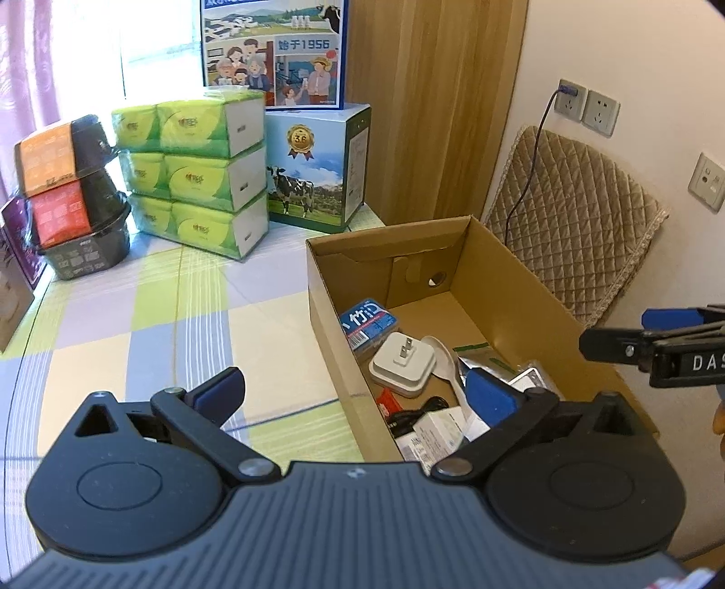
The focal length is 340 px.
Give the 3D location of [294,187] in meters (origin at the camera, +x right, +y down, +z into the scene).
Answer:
(-0.101, -0.166, 0.537)

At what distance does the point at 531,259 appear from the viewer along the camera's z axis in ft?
2.497

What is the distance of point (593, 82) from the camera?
1.667 ft

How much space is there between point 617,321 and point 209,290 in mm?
865

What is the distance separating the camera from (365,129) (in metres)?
0.527

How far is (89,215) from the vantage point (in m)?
0.397

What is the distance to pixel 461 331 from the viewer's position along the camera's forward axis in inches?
17.07

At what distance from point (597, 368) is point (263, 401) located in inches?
13.54

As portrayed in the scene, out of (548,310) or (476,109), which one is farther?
(476,109)

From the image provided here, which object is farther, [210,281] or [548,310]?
[210,281]

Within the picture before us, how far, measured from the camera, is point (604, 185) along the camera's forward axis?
542 mm

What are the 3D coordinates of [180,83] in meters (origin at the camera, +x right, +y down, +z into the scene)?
(-0.827, -0.966, 1.227)

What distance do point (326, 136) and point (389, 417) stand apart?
388mm

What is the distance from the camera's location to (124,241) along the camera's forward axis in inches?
19.08

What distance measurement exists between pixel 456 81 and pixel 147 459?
0.831 meters

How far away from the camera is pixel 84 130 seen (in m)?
0.335

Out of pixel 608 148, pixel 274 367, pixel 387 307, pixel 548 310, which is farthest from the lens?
pixel 608 148

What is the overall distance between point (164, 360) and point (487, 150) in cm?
89.5

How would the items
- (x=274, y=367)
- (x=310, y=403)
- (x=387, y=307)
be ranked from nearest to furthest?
(x=310, y=403), (x=274, y=367), (x=387, y=307)

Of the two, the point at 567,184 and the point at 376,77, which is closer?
the point at 376,77

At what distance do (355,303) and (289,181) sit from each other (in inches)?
9.70

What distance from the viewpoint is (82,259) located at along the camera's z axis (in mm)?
428

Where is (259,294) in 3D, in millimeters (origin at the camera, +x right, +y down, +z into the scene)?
(-135, 9, 463)
